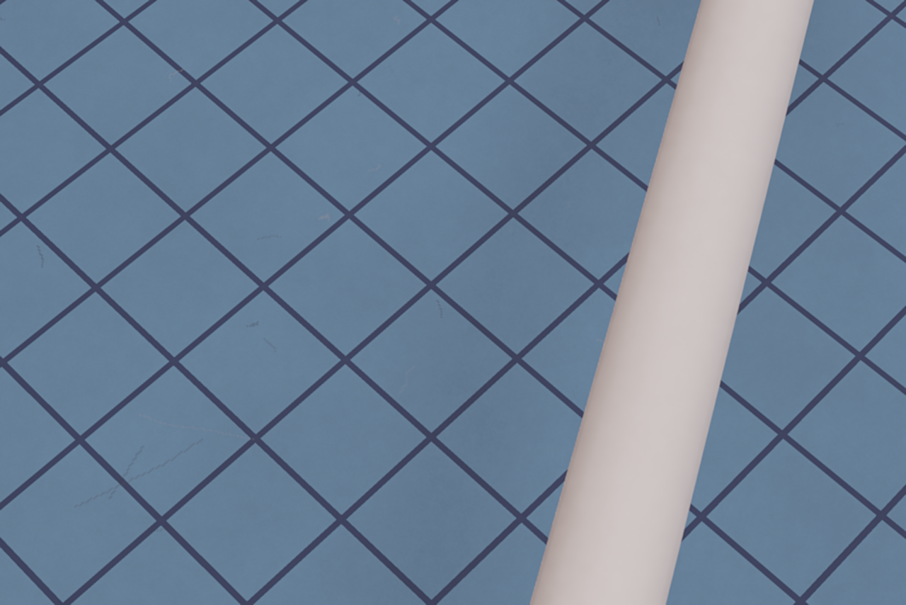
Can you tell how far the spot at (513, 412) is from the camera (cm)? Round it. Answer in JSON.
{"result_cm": 49}
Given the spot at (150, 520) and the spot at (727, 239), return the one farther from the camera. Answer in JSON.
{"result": "spot at (150, 520)"}
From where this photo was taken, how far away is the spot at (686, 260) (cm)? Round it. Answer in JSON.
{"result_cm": 26}
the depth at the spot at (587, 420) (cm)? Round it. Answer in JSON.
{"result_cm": 25}
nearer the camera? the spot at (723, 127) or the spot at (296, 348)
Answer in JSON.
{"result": "spot at (723, 127)"}
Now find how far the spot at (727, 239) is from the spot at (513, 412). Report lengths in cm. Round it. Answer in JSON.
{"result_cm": 23}
